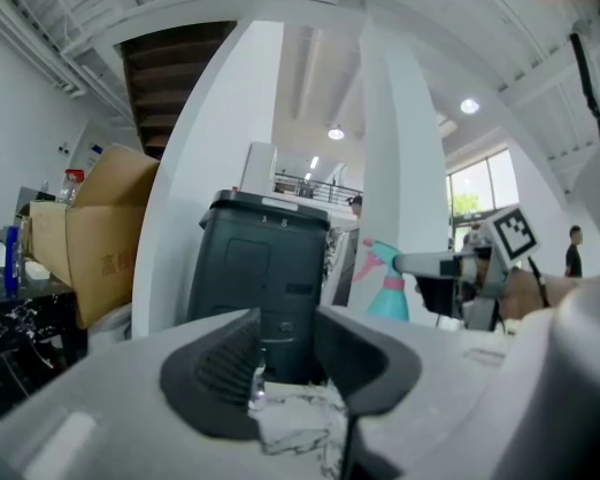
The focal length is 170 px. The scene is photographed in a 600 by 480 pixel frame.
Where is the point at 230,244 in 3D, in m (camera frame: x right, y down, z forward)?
(-0.253, 0.017, 0.603)

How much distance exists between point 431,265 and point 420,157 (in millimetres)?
457

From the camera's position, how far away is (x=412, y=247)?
45.0 centimetres

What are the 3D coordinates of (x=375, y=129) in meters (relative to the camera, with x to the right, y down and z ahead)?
(0.318, -0.443, 0.607)

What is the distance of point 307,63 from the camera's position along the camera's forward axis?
3.252m

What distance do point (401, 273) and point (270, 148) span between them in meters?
1.792

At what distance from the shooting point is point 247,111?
1.205 meters

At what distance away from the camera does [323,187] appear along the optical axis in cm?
647.9

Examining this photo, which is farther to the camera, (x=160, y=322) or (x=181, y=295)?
(x=181, y=295)

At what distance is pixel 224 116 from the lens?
0.822 metres

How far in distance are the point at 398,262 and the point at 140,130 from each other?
267.0 centimetres

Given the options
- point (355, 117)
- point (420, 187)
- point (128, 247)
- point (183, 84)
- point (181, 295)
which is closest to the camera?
point (420, 187)

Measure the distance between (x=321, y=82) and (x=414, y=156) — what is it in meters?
5.392

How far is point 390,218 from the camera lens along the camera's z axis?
1.617ft

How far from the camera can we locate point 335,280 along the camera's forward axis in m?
1.098

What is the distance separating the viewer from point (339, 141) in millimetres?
5491

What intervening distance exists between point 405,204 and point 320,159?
6117 millimetres

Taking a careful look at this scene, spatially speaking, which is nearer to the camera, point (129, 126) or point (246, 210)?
point (246, 210)

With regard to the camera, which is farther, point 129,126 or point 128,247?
point 129,126

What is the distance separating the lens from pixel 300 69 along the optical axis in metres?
3.467

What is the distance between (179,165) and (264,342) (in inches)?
30.98

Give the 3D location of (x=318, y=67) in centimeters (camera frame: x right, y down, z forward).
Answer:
(65.1, -458.1, 338.1)

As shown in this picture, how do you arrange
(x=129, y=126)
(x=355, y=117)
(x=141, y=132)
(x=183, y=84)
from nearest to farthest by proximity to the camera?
(x=183, y=84)
(x=141, y=132)
(x=129, y=126)
(x=355, y=117)
